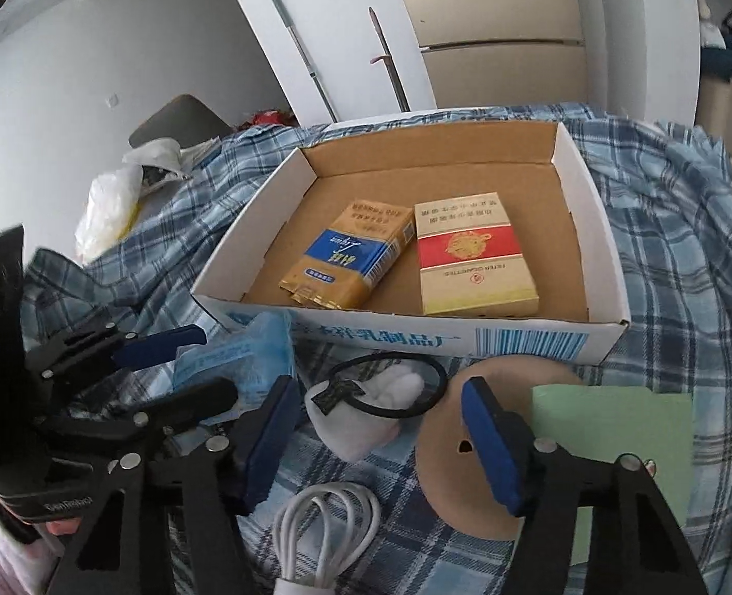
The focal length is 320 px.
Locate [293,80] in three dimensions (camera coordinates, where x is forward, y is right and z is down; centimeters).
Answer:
(141.9, -40.6, -119.0)

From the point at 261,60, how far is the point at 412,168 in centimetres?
354.5

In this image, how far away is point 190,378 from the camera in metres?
0.138

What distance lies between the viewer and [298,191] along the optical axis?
0.927ft

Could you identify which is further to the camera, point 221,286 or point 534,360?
point 221,286

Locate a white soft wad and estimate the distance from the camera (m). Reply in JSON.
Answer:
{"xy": [358, 420], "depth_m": 0.117}

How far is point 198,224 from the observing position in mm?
318

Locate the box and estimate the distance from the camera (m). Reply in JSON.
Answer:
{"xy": [430, 337], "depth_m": 0.137}

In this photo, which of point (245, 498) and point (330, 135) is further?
point (330, 135)

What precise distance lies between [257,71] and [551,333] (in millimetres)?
3655

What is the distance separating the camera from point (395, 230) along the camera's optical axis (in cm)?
19.1

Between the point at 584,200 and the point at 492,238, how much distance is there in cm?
6.6

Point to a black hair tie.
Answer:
[430,394]

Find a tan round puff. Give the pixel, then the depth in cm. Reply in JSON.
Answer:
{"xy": [441, 471], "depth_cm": 10.8}

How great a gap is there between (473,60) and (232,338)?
1019 mm

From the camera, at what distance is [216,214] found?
0.310 metres

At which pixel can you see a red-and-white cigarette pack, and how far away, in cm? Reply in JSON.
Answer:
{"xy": [474, 254], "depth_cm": 15.6}

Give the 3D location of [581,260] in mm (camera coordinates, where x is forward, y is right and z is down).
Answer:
(156, 128, -22)

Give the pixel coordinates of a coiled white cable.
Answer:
(327, 533)

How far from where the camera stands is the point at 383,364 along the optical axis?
16.6 centimetres

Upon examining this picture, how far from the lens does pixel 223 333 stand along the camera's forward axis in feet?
0.729

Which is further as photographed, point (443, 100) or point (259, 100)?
point (259, 100)

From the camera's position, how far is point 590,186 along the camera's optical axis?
136 mm
